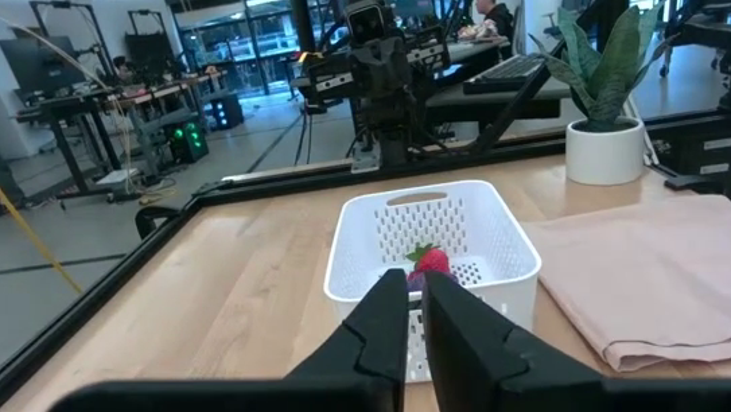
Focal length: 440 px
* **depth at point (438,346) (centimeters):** 8.7
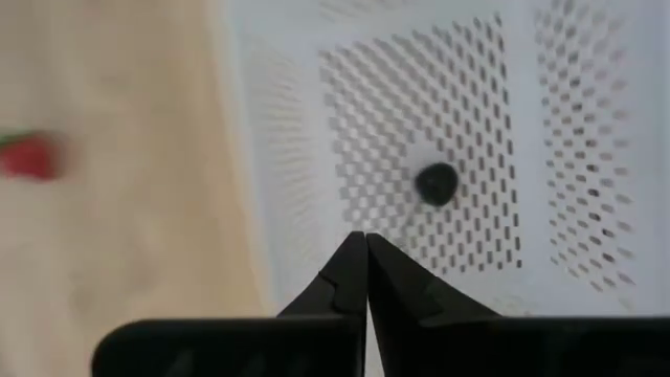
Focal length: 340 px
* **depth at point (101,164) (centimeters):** 23.3
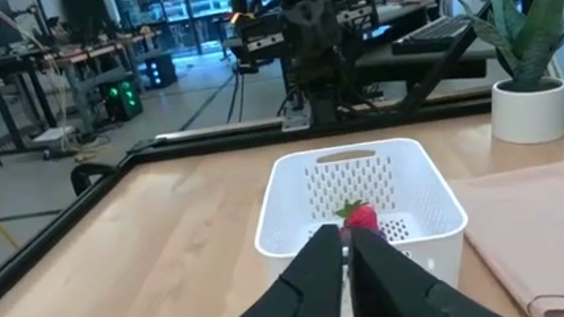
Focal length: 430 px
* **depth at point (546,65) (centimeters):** 54.6
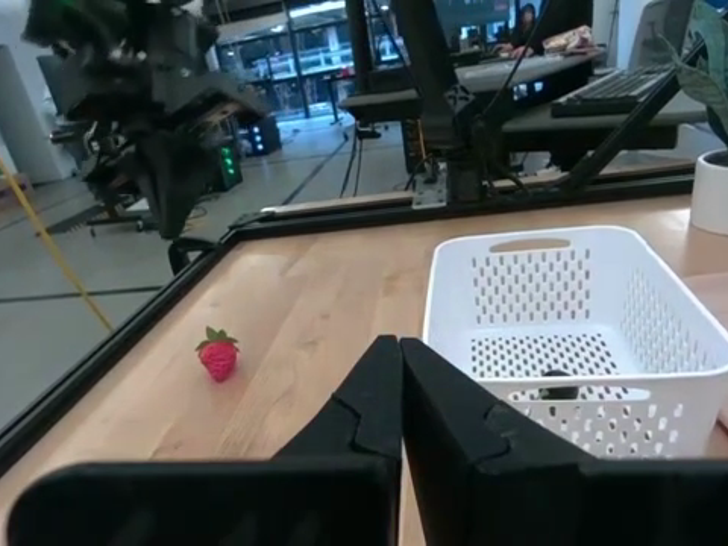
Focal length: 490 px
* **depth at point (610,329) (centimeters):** 38.1
